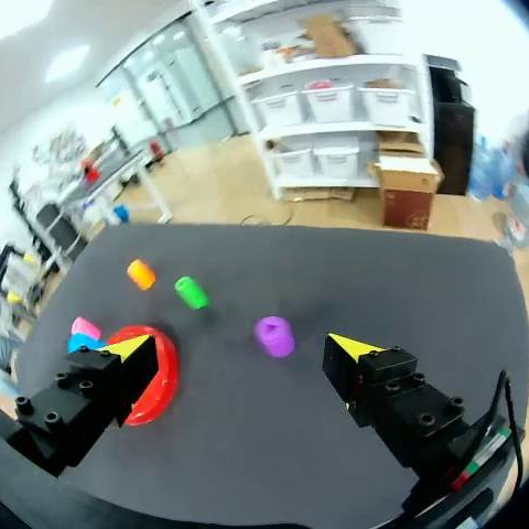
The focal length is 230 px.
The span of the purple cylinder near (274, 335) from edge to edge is 0.038 metres.
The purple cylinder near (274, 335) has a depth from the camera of 0.239 metres.
